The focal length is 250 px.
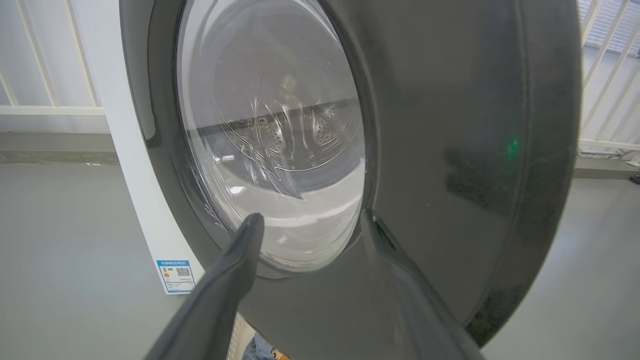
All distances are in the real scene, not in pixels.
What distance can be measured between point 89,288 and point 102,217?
31.7cm

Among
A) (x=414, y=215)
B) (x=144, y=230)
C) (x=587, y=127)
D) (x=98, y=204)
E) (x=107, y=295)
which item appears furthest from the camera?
(x=587, y=127)

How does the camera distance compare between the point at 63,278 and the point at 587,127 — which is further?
the point at 587,127

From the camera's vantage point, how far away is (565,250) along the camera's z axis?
85.5 cm

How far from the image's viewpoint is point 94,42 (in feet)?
1.038

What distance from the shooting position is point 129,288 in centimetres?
58.5

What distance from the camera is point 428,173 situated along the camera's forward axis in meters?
0.108

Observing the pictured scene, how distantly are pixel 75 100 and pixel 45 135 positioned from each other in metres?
0.335

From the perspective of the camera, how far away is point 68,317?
19.85 inches

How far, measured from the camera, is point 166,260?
1.670ft

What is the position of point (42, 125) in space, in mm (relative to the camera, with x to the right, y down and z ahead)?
(-1404, -260, 1179)

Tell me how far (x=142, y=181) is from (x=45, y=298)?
0.442m

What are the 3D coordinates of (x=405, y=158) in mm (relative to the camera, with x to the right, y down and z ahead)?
(38, -8, 110)

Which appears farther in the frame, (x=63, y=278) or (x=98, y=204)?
(x=98, y=204)

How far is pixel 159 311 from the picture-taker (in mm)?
541

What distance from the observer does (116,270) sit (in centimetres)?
62.6

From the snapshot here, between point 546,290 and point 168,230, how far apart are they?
99.1cm

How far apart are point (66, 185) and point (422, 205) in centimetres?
135.8

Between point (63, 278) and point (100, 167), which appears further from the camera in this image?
point (100, 167)

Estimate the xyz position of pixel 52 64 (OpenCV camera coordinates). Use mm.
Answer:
(-1135, -478, 984)

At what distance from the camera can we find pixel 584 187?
1388 millimetres

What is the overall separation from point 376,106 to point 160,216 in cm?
48.3

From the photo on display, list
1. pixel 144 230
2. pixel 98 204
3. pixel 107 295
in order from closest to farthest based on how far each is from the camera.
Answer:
pixel 144 230 < pixel 107 295 < pixel 98 204
